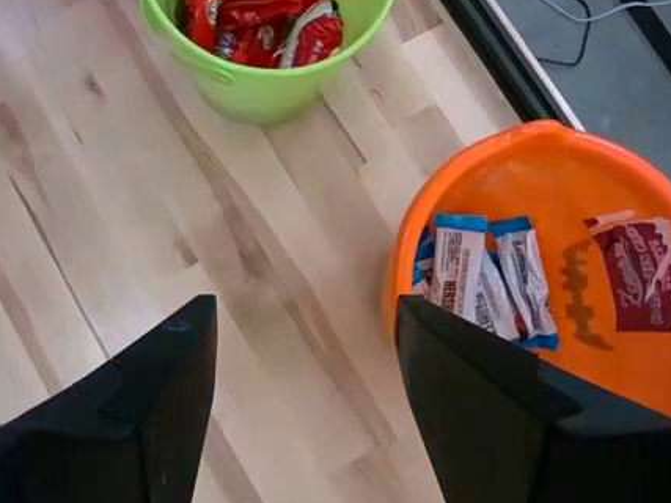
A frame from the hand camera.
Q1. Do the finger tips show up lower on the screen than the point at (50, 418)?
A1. no

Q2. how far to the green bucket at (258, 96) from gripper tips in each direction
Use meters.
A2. 0.019 metres to the left / 0.026 metres up / 0.224 metres forward

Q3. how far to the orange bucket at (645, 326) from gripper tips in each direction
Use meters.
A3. 0.196 metres to the right / 0.089 metres down / 0.150 metres forward

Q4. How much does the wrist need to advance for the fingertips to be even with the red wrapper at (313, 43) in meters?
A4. 0.290 metres

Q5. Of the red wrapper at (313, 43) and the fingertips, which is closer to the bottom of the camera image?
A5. the fingertips

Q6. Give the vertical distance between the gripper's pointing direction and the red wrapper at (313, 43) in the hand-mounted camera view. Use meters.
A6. 0.057 metres up

